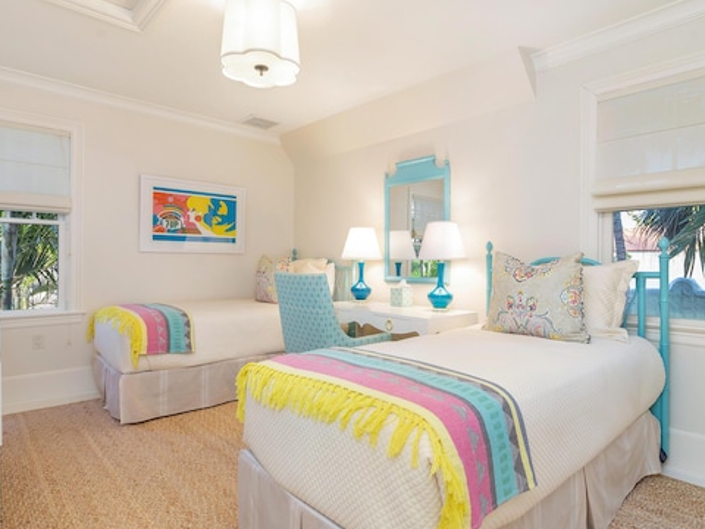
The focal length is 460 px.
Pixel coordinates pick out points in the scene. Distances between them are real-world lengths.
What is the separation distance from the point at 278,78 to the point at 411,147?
1.73 meters

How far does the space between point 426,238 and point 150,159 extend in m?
2.48

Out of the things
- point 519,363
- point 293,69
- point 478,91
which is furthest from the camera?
point 478,91

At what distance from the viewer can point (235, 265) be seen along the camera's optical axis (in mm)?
4509

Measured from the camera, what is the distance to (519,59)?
273 centimetres

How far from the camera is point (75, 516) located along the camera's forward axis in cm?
200

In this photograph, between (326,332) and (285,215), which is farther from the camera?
(285,215)

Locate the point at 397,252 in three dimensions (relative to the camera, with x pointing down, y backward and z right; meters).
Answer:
(-0.11, -3.74, 0.37)

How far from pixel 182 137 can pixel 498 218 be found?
2.85 meters

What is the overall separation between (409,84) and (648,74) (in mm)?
1501

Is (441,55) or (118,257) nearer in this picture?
(441,55)

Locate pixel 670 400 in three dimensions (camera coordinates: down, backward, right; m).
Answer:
(0.71, -2.40, 1.67)

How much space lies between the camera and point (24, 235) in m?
3.46

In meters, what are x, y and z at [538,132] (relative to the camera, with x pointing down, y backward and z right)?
(-0.84, -2.89, 1.19)

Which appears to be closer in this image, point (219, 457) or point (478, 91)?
point (219, 457)

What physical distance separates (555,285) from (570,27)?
144 centimetres

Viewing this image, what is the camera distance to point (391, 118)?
3.67 meters

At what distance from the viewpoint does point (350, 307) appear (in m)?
3.45

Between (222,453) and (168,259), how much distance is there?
6.65 ft

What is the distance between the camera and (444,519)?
108cm

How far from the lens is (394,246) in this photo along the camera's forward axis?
378 centimetres

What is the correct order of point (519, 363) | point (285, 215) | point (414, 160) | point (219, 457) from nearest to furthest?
point (519, 363), point (219, 457), point (414, 160), point (285, 215)

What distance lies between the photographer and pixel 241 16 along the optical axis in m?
1.96
